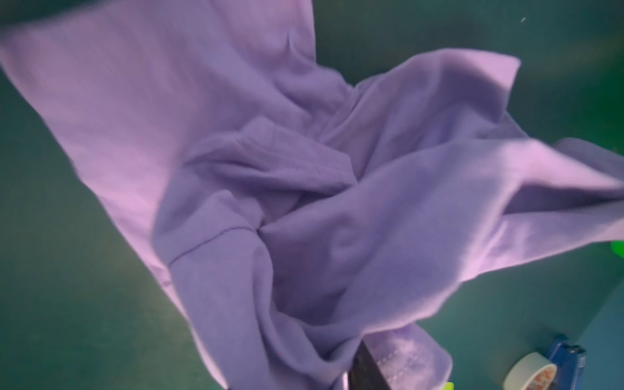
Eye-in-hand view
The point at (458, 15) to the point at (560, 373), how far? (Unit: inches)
Approximately 23.0 inches
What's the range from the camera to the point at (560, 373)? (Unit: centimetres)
Approximately 38.8 centimetres
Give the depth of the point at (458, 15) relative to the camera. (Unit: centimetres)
Approximately 15.6 centimetres
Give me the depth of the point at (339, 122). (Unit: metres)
Approximately 0.147 metres
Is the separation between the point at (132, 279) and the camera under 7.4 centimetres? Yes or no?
No
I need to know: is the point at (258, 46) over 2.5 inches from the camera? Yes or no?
Yes
